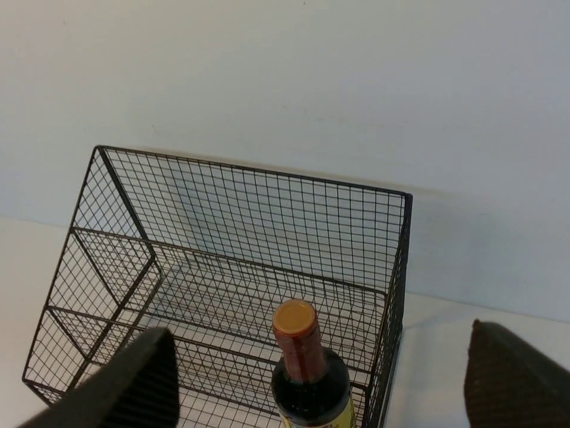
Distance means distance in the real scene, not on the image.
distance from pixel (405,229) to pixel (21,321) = 57.8 cm.
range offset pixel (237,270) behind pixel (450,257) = 14.2 cm.
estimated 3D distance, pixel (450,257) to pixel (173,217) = 39.1 cm.
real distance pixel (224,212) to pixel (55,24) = 29.6 cm.
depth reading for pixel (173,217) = 78.6 cm.
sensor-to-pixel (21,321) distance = 79.1 cm.
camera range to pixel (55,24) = 59.1 cm.
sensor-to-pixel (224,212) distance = 73.8 cm.
